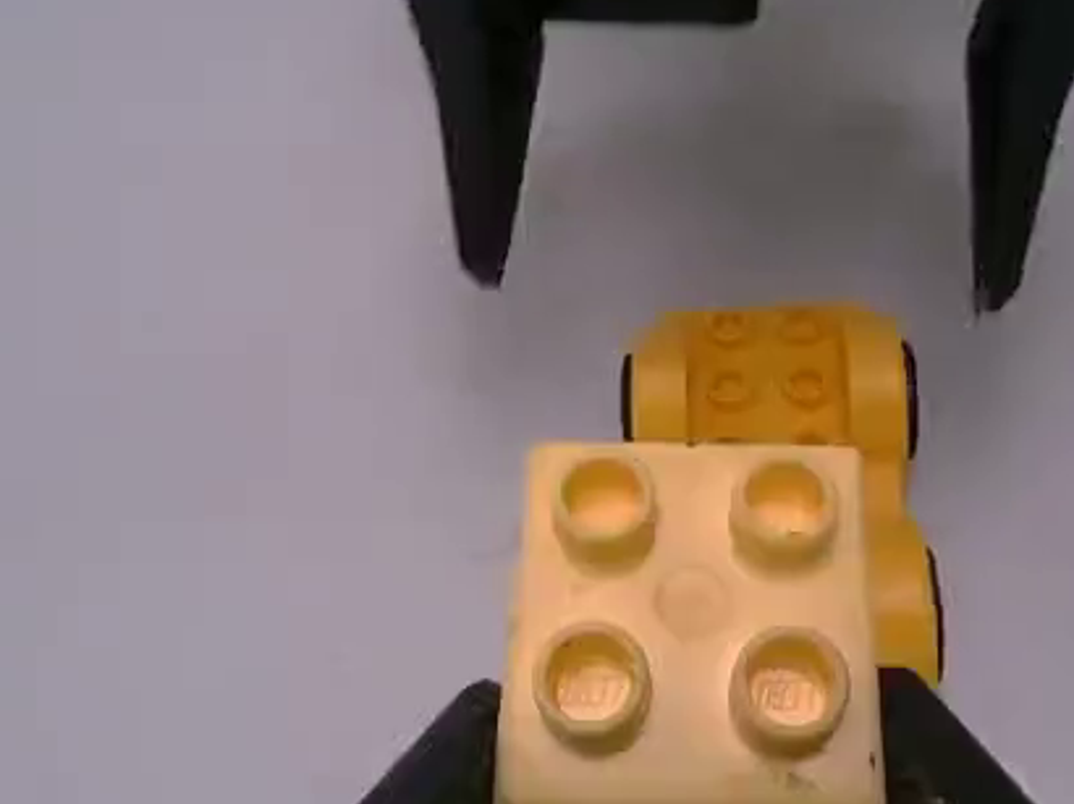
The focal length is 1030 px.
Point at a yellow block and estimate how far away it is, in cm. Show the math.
Position in the image: (692, 792)
Endpoints: (501, 712), (878, 712)
Size in the image = 878 - 501 = 377 px
Actual size: about 3.2 cm
Depth = focal length * actual size / size in the image = 1030 * 3.2 / 377 = 8.7 cm
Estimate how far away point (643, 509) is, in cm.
9.3
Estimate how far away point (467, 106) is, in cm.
18.4
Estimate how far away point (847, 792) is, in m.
0.08
